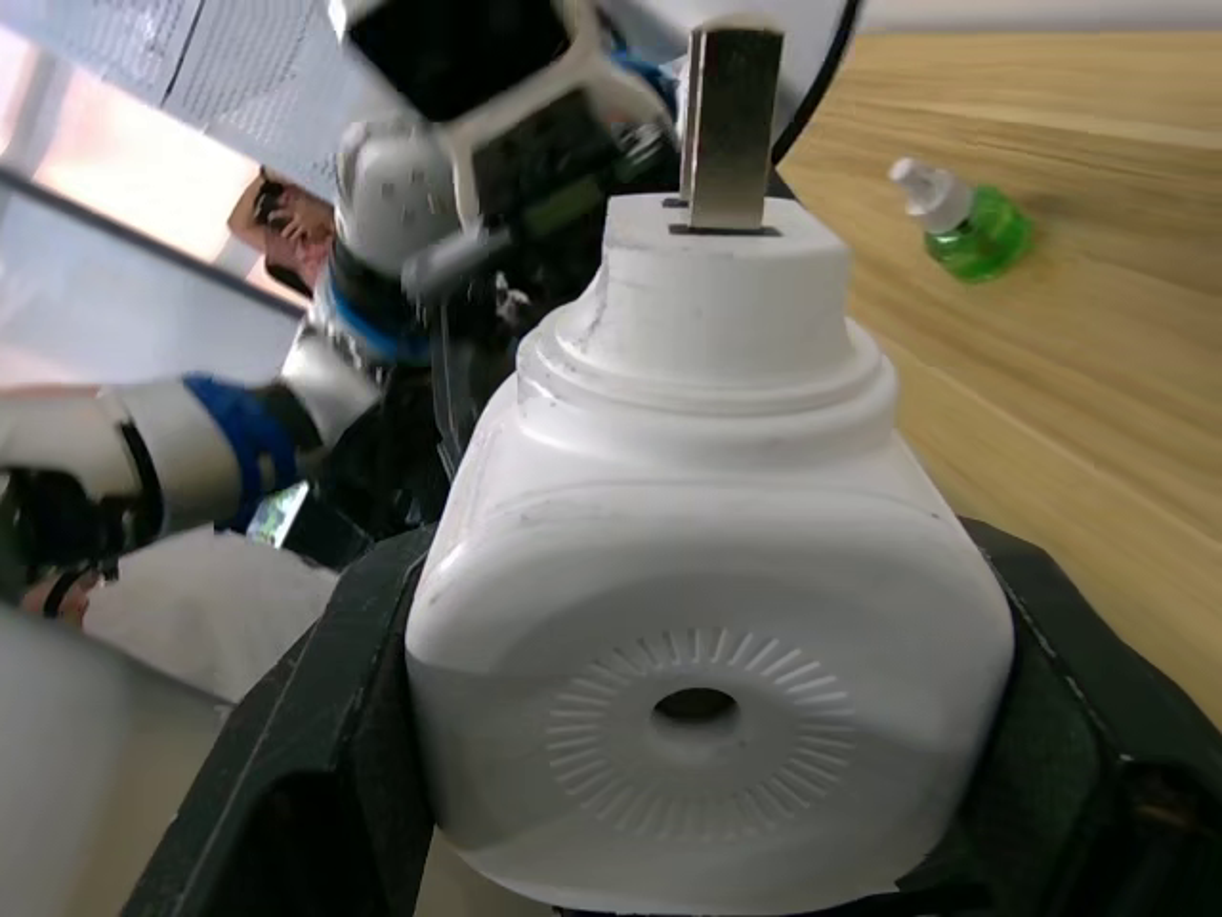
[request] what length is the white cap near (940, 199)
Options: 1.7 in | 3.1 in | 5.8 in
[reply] 1.7 in
